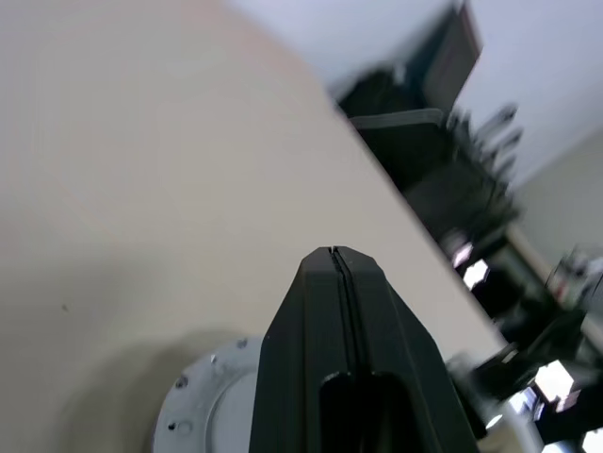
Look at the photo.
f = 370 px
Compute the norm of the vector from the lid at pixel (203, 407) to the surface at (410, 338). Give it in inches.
about 5.3 in
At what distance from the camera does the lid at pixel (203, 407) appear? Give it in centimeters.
about 16.5 cm
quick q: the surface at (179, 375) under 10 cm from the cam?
no
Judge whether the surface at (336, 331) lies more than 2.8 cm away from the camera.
yes
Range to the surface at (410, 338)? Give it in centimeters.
about 6.4 cm
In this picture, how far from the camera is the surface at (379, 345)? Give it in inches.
about 2.4 in
